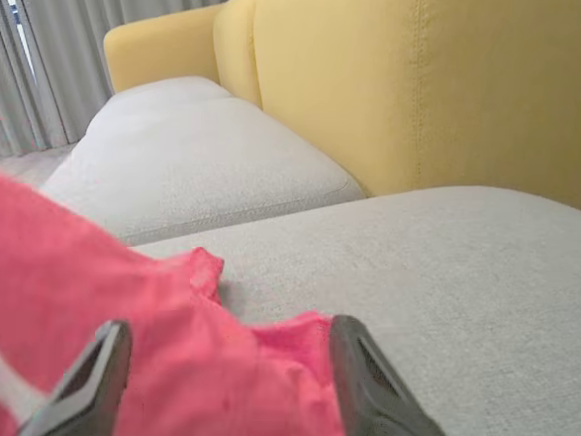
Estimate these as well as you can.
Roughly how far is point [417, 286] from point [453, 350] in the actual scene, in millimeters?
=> 70
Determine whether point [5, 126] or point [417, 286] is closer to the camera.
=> point [417, 286]
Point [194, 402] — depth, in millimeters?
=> 188
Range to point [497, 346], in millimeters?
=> 274
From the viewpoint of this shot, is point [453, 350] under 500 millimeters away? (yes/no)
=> Yes.
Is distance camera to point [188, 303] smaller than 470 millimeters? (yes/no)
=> Yes.
